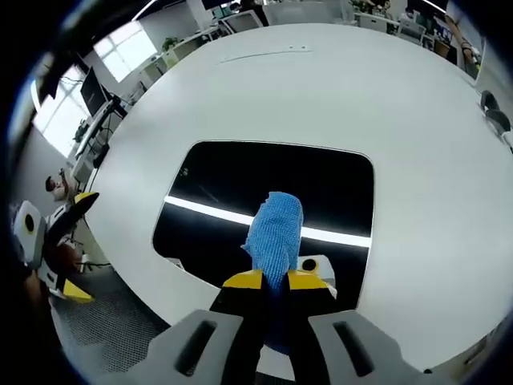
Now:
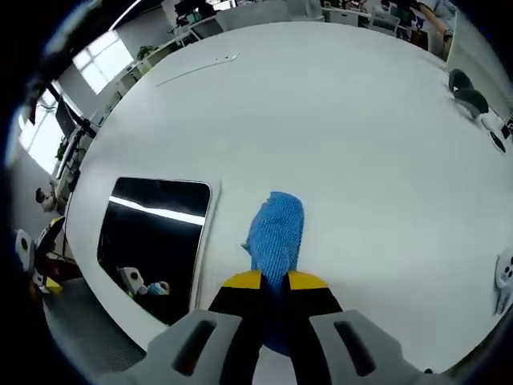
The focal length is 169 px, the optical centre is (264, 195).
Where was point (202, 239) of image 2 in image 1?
[376, 207]
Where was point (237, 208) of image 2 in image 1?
[396, 181]
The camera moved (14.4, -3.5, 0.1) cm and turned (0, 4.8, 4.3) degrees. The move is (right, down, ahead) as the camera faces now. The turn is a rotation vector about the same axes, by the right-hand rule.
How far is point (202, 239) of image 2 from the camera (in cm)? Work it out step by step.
Match in image 1: (376, 207)
Lens distortion: too large to triangulate
Estimated depth ~ 13.6 cm
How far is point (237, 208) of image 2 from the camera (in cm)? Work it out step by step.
Match in image 1: (396, 181)
Lens distortion: too large to triangulate
Estimated depth ~ 14.4 cm
